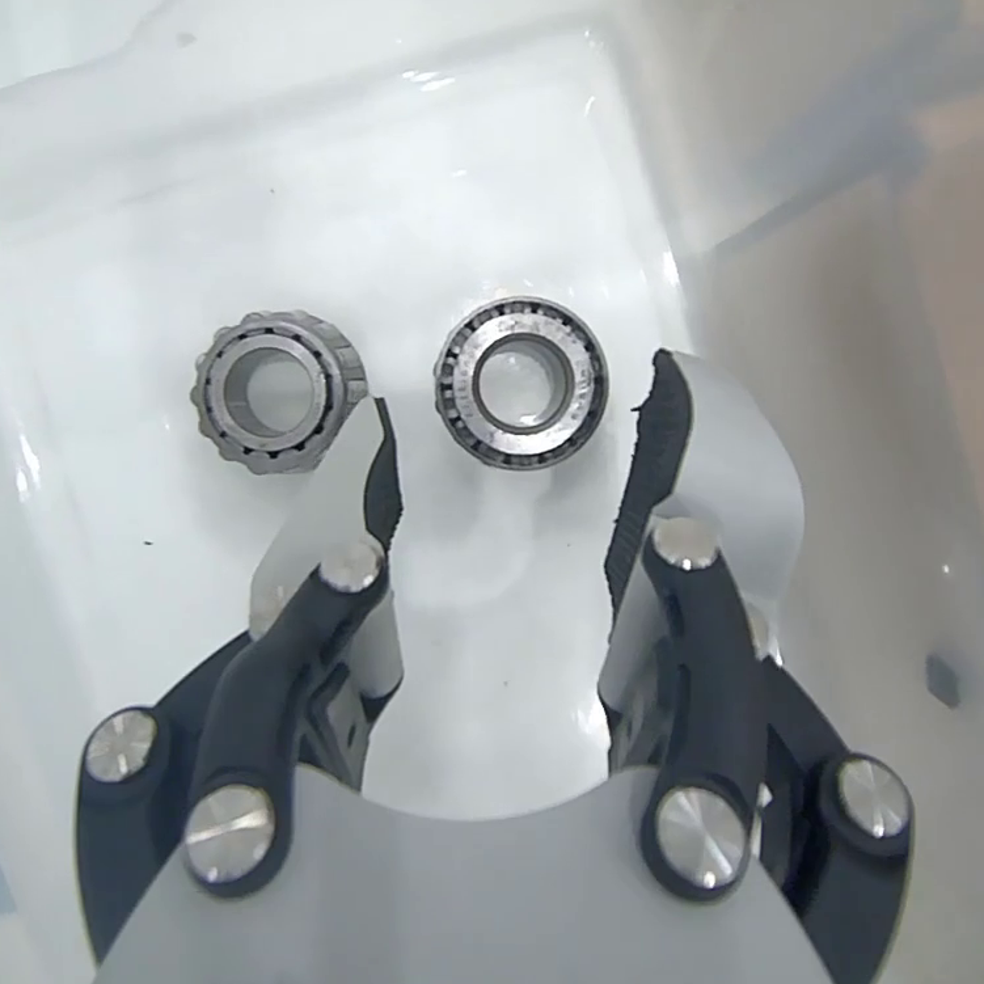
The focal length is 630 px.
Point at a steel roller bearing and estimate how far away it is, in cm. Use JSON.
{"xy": [279, 379], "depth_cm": 14.7}
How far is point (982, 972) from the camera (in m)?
0.11
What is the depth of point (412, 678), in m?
0.15
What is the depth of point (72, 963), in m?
0.15
